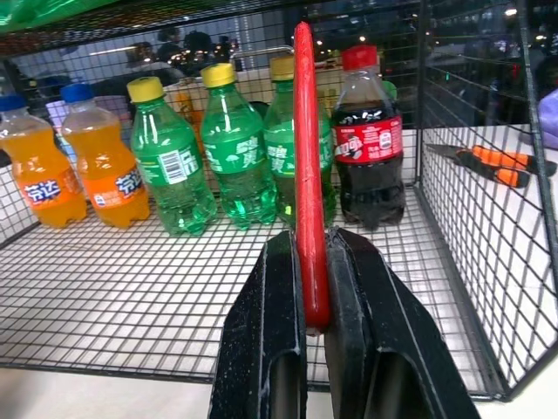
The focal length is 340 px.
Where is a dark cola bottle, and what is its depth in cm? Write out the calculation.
Location: (367, 117)
Edge pixels: (363, 45), (371, 227)
Apparent span = √((371 − 363)² + (227 − 45)²) = 182 px
Actual span ≈ 16.1 cm
Depth = focal length × actual span ÷ apparent span = 340 × 16.1 ÷ 182 = 30.1 cm
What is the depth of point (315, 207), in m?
0.087
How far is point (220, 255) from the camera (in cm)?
33.7
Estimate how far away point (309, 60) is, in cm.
10.6
